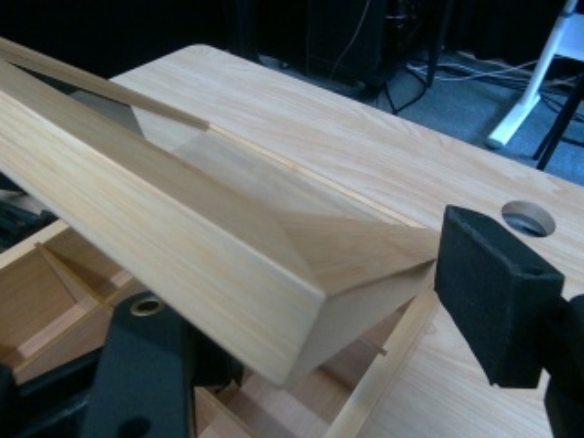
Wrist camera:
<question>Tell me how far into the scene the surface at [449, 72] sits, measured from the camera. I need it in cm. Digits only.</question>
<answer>182.8</answer>
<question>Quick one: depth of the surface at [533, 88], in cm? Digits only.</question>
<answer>151.3</answer>
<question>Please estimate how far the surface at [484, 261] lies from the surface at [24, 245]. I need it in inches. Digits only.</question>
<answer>10.6</answer>
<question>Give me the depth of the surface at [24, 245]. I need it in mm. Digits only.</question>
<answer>254</answer>
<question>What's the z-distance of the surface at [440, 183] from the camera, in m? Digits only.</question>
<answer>0.406</answer>
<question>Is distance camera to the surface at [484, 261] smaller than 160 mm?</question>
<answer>Yes.</answer>
